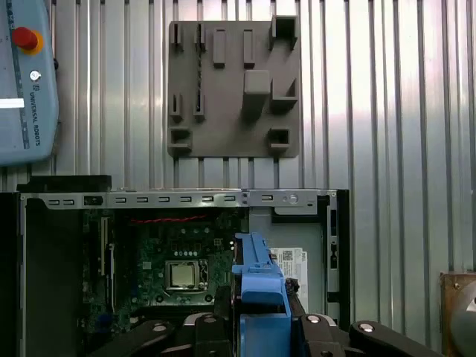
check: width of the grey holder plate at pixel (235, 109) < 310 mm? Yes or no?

yes

